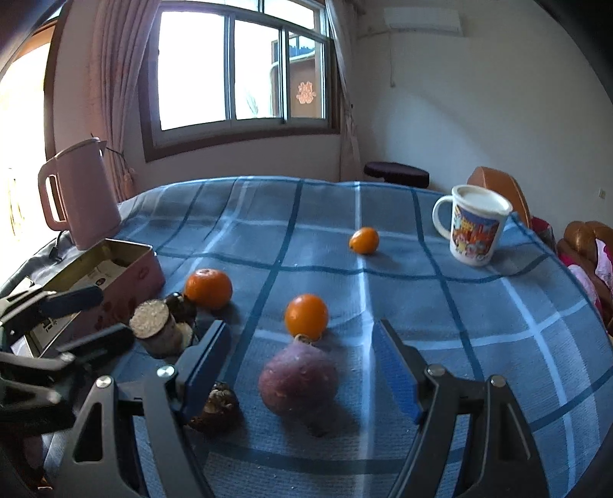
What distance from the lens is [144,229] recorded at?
388mm

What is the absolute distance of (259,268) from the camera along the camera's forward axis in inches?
11.04

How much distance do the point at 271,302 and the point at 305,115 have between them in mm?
2262

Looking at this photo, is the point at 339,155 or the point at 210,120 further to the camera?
the point at 339,155

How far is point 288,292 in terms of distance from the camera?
24.2 centimetres

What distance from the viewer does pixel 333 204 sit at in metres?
0.380

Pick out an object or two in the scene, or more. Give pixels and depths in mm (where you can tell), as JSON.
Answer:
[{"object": "purple round fruit", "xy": [297, 381], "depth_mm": 110}, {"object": "pink kettle", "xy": [80, 194]}, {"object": "white printed mug", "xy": [472, 225], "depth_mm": 243}, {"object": "tin", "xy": [130, 265]}]

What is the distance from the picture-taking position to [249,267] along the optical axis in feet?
0.924

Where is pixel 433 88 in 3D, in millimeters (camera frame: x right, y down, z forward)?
(1291, -1674, 1512)

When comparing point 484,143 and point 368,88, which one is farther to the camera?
point 368,88

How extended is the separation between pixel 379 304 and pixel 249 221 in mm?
247

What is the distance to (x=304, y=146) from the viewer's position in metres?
1.846

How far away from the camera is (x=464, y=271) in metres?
0.262

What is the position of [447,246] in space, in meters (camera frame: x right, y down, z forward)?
(0.236, -0.025, 0.321)

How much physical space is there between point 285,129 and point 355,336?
1.807 m

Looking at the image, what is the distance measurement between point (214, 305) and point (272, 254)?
4.68 inches

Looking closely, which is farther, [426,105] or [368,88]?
[368,88]

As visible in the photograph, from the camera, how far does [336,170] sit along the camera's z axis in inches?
91.84
